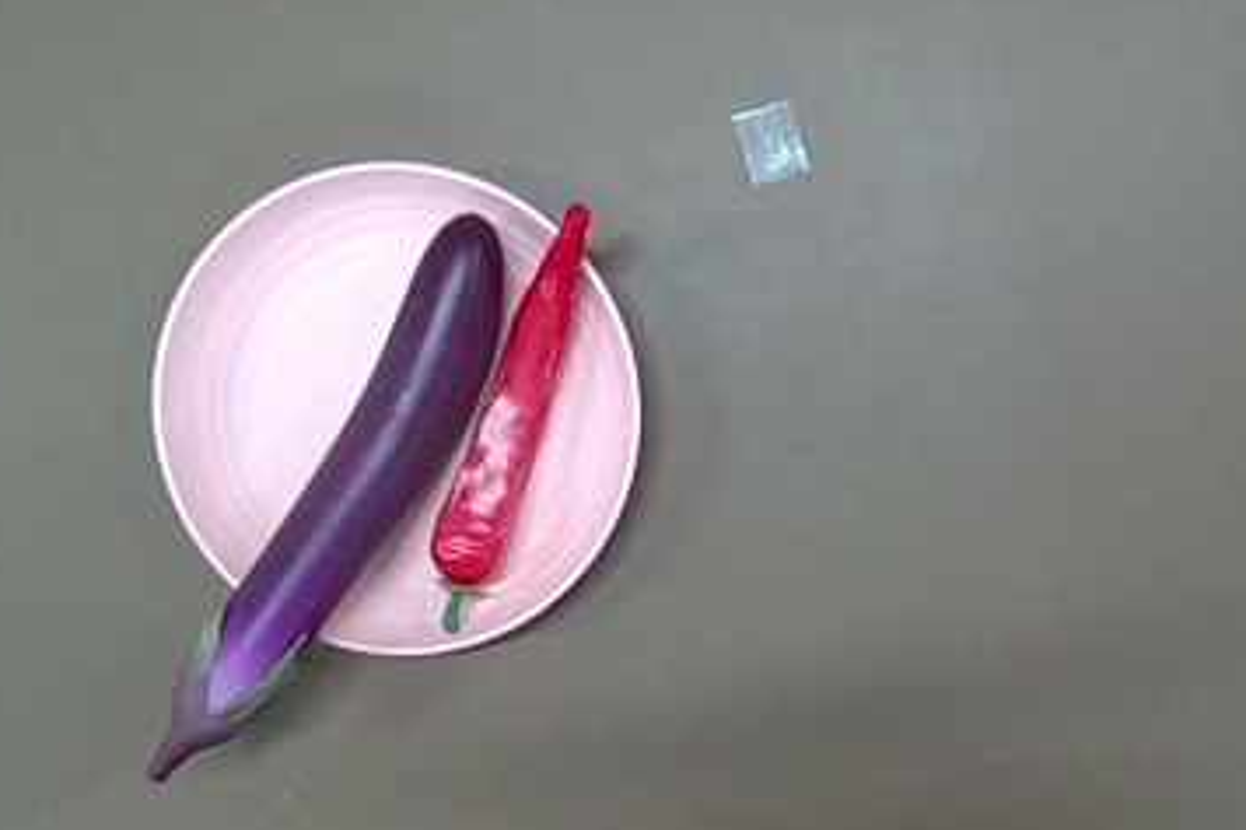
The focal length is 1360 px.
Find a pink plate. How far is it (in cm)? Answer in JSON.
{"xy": [246, 344], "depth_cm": 55.9}
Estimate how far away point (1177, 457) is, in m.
0.564
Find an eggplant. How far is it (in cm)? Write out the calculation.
Location: (355, 485)
Endpoints: (214, 744), (499, 245)
Span in the image = √((499 - 214)² + (744 - 245)²) = 575 px
Real span ≈ 22.4 cm
Distance = focal length · real span / span in the image = 1360 · 22.4 / 575 = 53.0 cm
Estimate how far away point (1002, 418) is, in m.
0.565
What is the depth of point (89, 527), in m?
0.578
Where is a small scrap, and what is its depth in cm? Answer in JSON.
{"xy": [768, 141], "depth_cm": 55.6}
